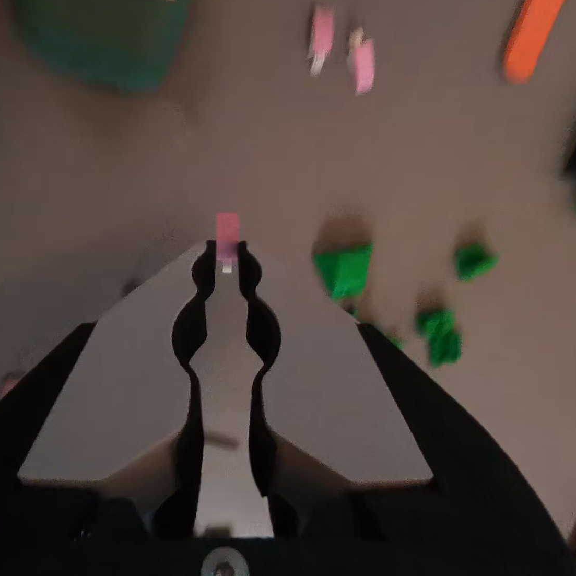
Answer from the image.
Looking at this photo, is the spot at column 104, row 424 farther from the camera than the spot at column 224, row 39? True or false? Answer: false
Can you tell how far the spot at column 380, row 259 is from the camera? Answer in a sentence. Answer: In this image, the depth of the spot at column 380, row 259 is roughly 220 mm.
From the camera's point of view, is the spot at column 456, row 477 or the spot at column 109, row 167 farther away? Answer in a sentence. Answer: Of the two, the spot at column 109, row 167 and the spot at column 456, row 477, the farther is the spot at column 109, row 167.
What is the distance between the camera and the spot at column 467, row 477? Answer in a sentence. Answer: The spot at column 467, row 477 appears at a camera distance of 70 mm.
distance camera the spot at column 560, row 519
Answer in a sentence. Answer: From the lens, the spot at column 560, row 519 is about 312 mm away.
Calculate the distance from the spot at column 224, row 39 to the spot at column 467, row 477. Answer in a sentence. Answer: As the crow flies, the spot at column 224, row 39 to the spot at column 467, row 477 is 174 mm.
